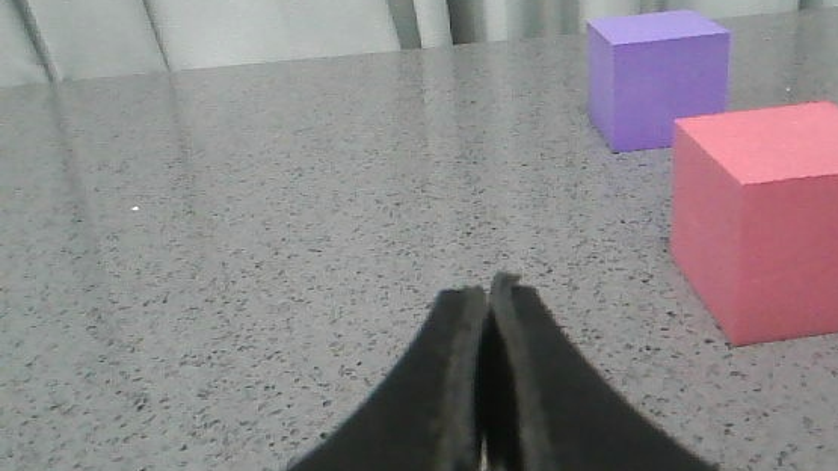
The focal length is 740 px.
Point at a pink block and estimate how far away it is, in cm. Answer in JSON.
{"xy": [801, 204], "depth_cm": 22.5}
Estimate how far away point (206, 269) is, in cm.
31.6
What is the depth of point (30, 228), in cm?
36.9
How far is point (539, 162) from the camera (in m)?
0.393
